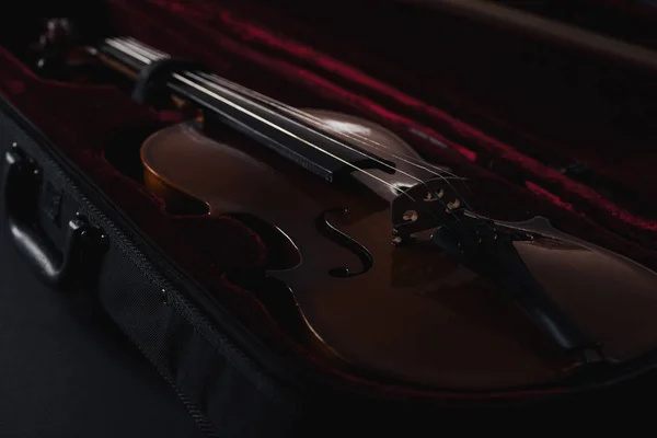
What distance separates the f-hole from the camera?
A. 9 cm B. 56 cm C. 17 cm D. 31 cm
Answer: B
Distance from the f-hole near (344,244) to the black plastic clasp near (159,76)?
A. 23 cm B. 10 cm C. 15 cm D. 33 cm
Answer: A
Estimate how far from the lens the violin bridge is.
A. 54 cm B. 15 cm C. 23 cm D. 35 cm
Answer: A
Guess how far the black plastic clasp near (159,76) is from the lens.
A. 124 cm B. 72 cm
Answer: B
